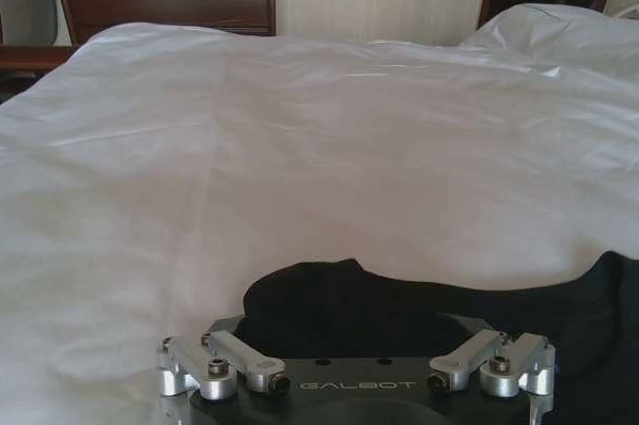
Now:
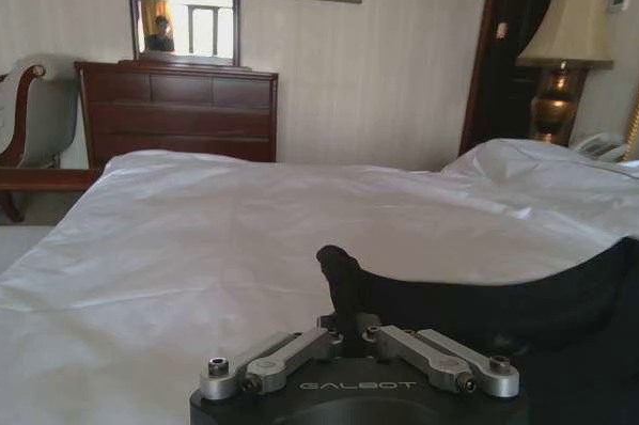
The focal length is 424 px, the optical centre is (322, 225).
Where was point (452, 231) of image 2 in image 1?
[473, 85]
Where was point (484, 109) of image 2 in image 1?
out of view
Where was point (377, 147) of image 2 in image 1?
[385, 39]
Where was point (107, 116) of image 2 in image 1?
[89, 5]
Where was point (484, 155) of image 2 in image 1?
[507, 21]
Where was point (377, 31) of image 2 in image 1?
out of view
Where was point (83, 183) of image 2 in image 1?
[63, 58]
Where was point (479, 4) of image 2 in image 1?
out of view
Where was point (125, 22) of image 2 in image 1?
out of view
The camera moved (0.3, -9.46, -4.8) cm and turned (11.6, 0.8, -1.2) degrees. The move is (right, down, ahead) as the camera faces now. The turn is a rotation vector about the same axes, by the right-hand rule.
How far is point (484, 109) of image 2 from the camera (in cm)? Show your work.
In image 1: out of view, so can't triangulate
Depth by eye ≈ 326.0 cm
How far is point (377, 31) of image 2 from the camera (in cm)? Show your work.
In image 1: out of view, so can't triangulate
Depth by eye ≈ 305.2 cm
